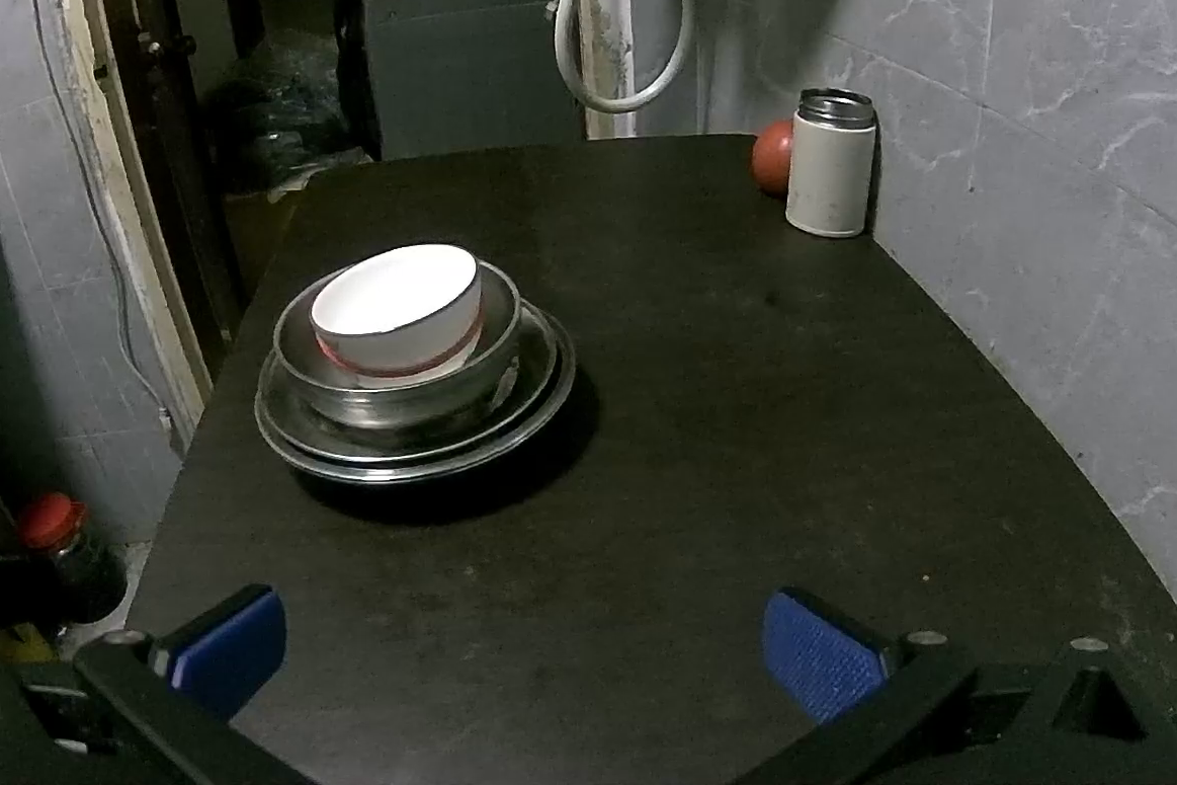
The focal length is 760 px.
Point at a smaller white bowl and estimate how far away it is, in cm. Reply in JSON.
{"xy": [400, 314], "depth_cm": 34.9}
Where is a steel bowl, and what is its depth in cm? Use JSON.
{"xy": [332, 391], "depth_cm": 34.2}
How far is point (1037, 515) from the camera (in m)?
0.310
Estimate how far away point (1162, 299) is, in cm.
25.6
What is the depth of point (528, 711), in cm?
26.3
